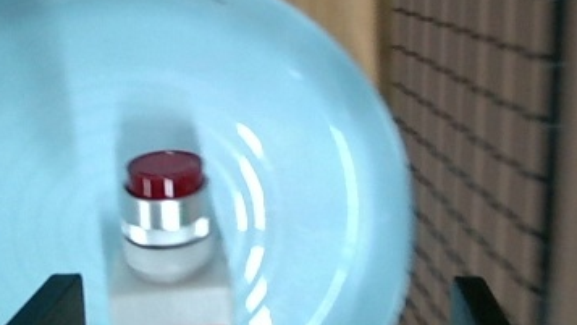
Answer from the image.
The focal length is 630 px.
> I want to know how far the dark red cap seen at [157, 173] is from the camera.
It's roughly 18.5cm from the lens.
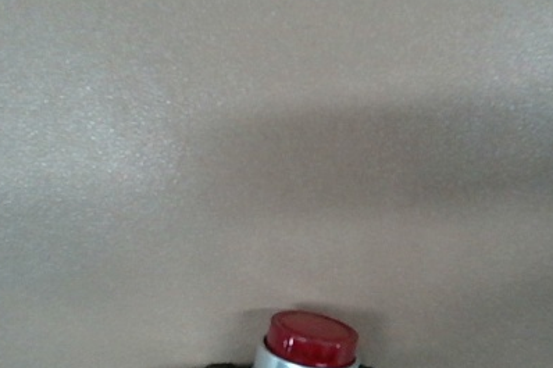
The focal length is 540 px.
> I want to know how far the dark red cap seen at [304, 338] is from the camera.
It's roughly 13.3cm from the lens.
